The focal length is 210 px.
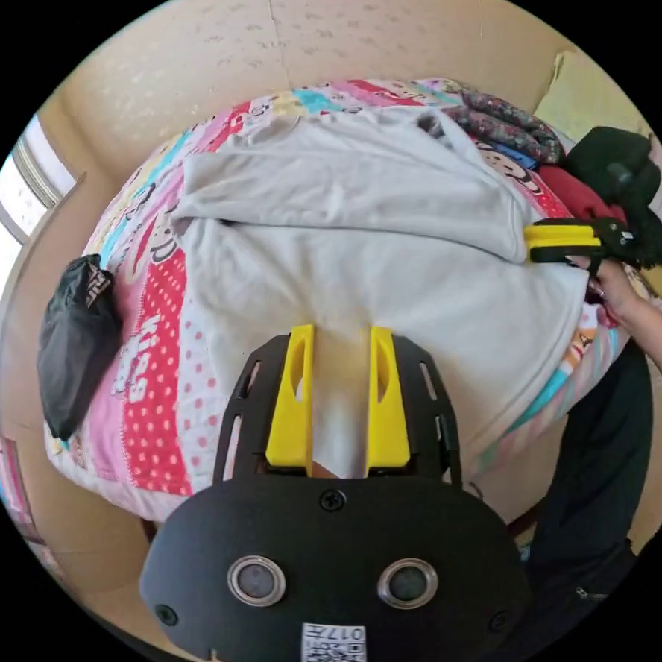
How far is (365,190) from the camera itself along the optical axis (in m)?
0.226

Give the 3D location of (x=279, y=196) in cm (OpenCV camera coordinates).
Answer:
(-6.6, -16.9, 23.1)

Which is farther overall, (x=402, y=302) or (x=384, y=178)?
(x=384, y=178)

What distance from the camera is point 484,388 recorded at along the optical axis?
0.130 metres

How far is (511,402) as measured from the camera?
0.121 metres

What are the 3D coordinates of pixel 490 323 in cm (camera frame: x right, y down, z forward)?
(13.4, -0.8, 14.6)

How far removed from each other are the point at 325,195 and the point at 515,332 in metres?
0.251

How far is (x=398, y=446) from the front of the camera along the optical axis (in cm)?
6.4

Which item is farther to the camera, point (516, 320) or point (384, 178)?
point (384, 178)

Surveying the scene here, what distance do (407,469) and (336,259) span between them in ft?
0.576

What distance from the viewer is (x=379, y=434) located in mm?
68

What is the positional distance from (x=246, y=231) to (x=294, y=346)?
172mm

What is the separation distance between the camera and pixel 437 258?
0.176 meters

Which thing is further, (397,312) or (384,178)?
(384,178)

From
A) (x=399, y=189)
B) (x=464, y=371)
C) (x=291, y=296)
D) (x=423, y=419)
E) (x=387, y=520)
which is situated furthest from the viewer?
(x=399, y=189)

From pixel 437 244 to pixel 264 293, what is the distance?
171 mm

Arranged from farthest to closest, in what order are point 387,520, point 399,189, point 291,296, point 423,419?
point 399,189
point 291,296
point 423,419
point 387,520

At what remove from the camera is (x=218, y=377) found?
0.148m

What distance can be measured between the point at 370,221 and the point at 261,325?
0.152 m

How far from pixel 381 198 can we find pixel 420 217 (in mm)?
53

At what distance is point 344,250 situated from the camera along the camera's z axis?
19.4 cm

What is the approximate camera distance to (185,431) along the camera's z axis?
148 mm

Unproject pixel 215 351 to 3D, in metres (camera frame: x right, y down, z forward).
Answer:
(-0.093, 0.016, 0.155)
